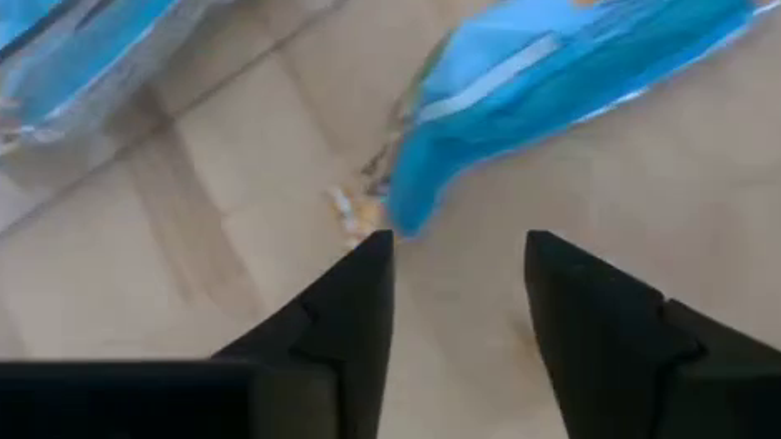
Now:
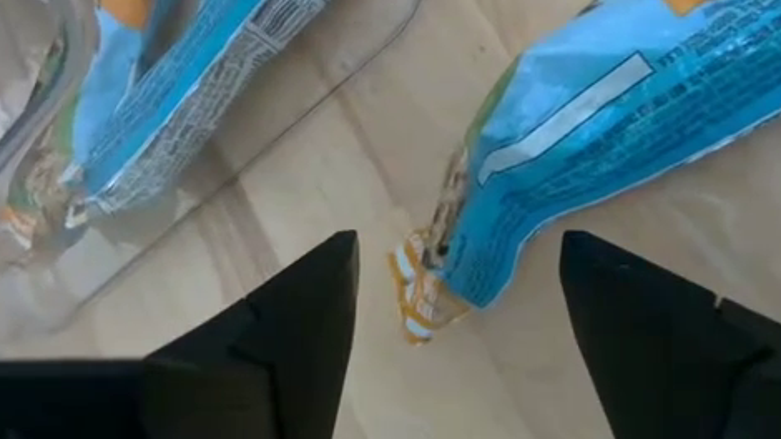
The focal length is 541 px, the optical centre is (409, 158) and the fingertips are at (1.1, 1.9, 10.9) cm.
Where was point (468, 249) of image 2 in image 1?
[403, 184]
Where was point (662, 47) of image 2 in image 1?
[567, 30]
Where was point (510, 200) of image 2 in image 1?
[440, 145]
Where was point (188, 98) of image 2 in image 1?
[142, 39]
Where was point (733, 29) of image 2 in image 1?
[618, 21]
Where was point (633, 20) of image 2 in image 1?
[546, 7]
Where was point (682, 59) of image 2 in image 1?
[581, 40]
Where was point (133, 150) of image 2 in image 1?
[82, 82]
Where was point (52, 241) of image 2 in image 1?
out of view
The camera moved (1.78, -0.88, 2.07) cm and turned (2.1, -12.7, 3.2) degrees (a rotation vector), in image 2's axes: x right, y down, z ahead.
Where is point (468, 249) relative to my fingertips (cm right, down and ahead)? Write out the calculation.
In image 1: (403, 184)
Lens distortion: small
With the camera's turn undone = (403, 184) rotated by (-2.1, 12.7, -3.2) degrees = (527, 202)
Parallax in x = 527 - 468 = 59 px
Pixels from centre = 527 - 409 = 118 px
Depth = (focal length * move right - pixels from centre * move ahead) / parallax = (541 * 1.78 - 118 * 2.07) / 59 = (962.98 - 244.26) / 59 = 718.72 / 59 = 12.2 cm
Right of the camera = (x - centre x) * depth / focal length = (468 - 409) * 12.2 / 541 = 1.3 cm
Down from the camera = (y - centre y) * depth / focal length = (249 - 158) * 12.2 / 541 = 2.1 cm
From the fingertips = (right, down, depth) - fingertips = (1.3, 2.1, 12.2) - (1.1, 1.9, 10.9) = (0.2, 0.2, 1.3) cm
Between the fingers? maybe
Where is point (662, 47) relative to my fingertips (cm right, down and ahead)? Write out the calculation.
In image 1: (567, 30)
Lens distortion: small
With the camera's turn undone = (567, 30) rotated by (-2.1, 12.7, -3.2) degrees = (699, 27)
Parallax in x = 699 - 662 = 37 px
Pixels from centre = 699 - 409 = 290 px
Depth = (focal length * move right - pixels from centre * move ahead) / parallax = (541 * 1.78 - 290 * 2.07) / 37 = (962.98 - 600.3) / 37 = 362.68 / 37 = 9.8 cm
Right of the camera = (x - centre x) * depth / focal length = (662 - 409) * 9.8 / 541 = 4.6 cm
Down from the camera = (y - centre y) * depth / focal length = (47 - 158) * 9.8 / 541 = -2.0 cm
From the fingertips = (right, down, depth) - fingertips = (4.6, -2.0, 9.8) - (1.1, 1.9, 10.9) = (3.5, -3.9, -1.1) cm
Between the fingers? no
